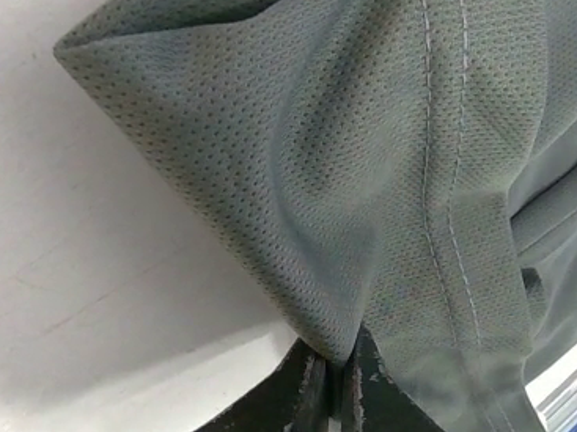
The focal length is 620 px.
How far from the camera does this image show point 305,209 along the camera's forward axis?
115 mm

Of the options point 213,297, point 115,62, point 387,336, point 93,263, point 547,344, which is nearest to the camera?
point 115,62

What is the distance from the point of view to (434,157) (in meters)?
0.127

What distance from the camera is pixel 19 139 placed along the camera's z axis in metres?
0.097

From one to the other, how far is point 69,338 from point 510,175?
0.320ft

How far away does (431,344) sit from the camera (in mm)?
168

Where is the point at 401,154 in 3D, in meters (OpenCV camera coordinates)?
(0.023, -0.012, 0.123)

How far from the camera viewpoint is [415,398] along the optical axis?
0.622ft

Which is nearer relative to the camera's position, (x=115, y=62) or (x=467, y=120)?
(x=115, y=62)

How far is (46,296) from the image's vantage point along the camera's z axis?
0.373 feet

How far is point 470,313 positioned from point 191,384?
7.4 cm

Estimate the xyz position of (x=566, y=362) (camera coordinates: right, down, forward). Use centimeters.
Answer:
(14.2, 7.4, 29.4)

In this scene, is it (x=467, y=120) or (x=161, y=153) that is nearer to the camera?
(x=161, y=153)

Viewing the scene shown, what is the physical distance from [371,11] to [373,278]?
0.061 m

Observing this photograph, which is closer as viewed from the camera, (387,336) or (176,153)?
(176,153)

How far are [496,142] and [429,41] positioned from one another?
0.096 feet

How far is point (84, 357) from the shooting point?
0.126m

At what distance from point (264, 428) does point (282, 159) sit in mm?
46

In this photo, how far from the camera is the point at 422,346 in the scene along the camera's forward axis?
0.168 metres

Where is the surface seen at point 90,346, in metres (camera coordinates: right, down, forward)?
(-0.039, 0.026, 0.125)

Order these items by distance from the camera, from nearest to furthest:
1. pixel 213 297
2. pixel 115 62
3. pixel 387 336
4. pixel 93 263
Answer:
pixel 115 62
pixel 93 263
pixel 213 297
pixel 387 336

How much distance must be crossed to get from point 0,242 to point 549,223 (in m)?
0.150

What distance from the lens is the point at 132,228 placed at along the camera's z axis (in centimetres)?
11.6
